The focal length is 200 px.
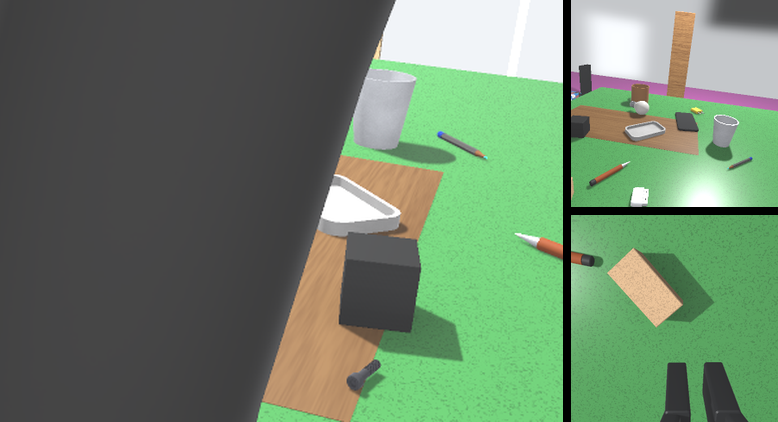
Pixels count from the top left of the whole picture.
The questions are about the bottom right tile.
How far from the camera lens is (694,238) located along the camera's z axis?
0.687 ft

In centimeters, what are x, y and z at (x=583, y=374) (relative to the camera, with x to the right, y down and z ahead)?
(-10.8, 6.7, 24.4)

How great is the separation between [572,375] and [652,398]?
0.326ft

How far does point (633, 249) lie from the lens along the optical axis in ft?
0.58

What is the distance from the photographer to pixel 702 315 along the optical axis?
22.4cm

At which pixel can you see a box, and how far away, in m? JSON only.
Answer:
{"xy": [646, 287], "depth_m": 0.184}

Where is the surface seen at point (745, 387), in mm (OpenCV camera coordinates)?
(84, 81, 239)

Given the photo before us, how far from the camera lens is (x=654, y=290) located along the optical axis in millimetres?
184

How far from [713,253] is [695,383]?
0.15 meters

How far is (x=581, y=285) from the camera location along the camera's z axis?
0.22m

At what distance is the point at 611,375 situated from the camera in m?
0.24

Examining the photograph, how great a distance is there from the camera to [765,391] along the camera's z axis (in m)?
0.24

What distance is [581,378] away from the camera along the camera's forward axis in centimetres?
24.6

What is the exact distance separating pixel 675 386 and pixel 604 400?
200mm

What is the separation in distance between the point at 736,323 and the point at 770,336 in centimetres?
4.0
